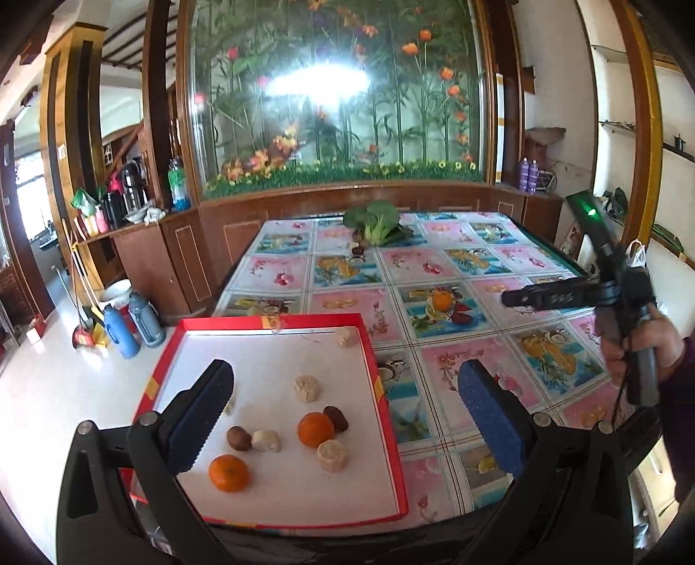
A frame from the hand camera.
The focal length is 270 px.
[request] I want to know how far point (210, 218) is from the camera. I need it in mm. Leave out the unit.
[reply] 1321
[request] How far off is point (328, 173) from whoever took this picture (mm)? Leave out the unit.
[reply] 1358
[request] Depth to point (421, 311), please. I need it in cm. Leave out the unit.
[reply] 38.9
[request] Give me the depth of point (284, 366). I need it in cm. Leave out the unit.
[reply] 29.9
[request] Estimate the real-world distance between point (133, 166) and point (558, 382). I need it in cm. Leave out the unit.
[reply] 205.2
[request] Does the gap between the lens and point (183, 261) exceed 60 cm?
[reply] Yes
